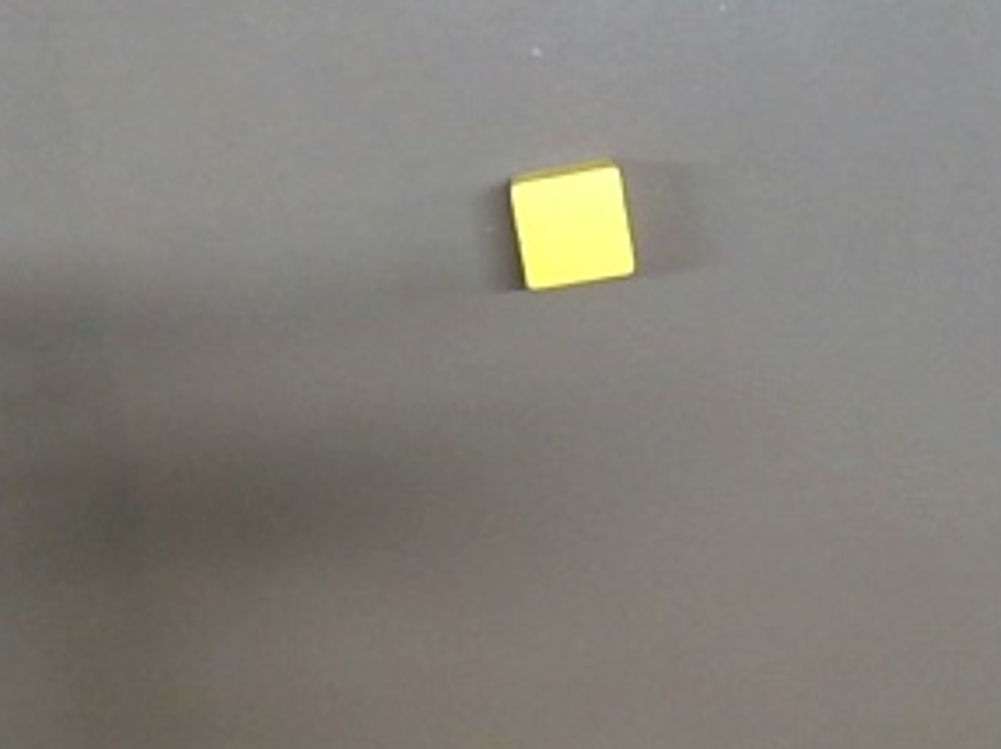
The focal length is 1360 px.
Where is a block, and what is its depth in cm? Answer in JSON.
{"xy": [575, 229], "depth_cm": 62.6}
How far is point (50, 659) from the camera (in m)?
0.73
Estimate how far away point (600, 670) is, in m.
0.70
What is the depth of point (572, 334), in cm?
67.1
